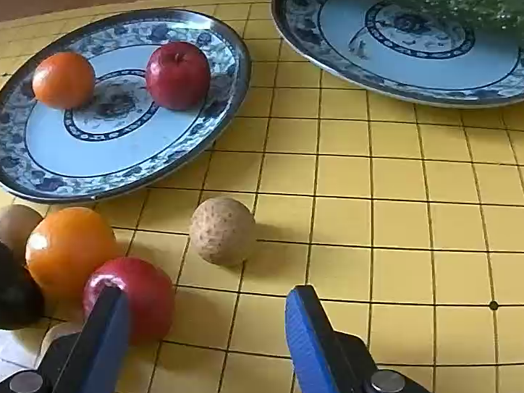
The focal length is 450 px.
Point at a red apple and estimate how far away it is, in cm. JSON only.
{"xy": [179, 67], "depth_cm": 19.8}
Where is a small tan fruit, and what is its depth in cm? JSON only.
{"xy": [223, 231], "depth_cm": 15.1}
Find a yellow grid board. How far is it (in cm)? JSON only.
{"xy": [476, 244], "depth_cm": 14.9}
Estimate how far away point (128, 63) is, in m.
0.25
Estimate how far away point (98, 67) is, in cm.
25.7
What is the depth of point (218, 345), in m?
0.15
